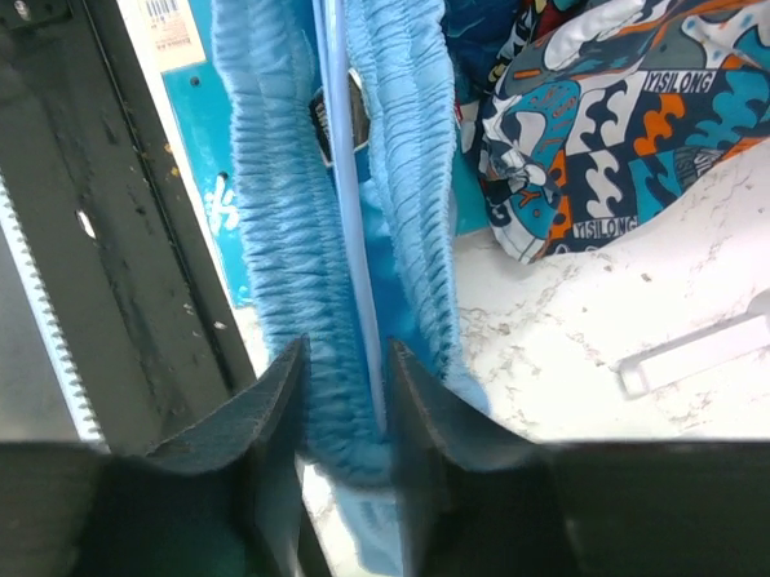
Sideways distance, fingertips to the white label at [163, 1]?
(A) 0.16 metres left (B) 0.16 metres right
A
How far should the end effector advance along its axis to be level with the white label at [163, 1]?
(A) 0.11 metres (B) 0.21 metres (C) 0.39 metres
C
